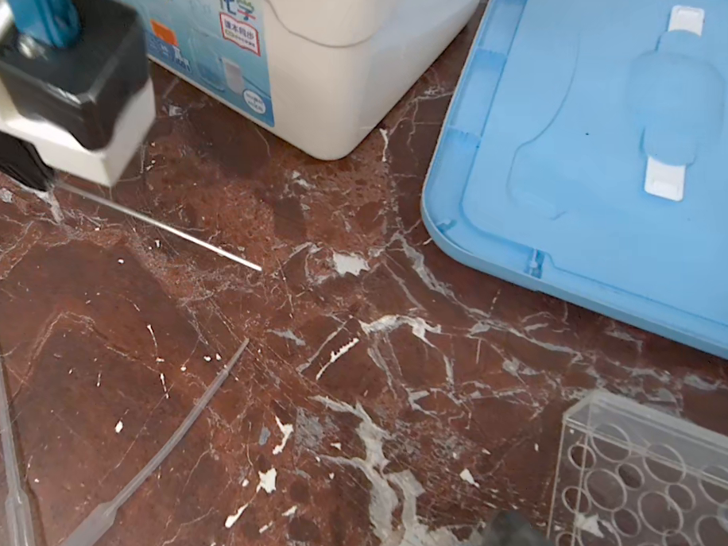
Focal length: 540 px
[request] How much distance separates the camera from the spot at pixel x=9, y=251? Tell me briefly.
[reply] Its depth is about 0.308 m.
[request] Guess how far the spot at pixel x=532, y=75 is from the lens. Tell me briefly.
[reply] About 0.407 m from the camera.
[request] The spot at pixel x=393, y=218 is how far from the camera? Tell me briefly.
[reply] The spot at pixel x=393, y=218 sits about 0.352 m away.
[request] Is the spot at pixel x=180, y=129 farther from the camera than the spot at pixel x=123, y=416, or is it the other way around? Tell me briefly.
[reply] Farther: the spot at pixel x=180, y=129
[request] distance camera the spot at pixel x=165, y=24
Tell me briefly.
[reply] Depth: 0.332 m.
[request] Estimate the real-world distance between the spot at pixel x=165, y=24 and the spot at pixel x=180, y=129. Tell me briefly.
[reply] Estimated: 0.070 m.
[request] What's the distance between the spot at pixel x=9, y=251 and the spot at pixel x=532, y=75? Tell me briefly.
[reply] approx 0.372 m
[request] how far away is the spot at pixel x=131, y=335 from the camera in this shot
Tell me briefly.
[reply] Around 0.295 m.
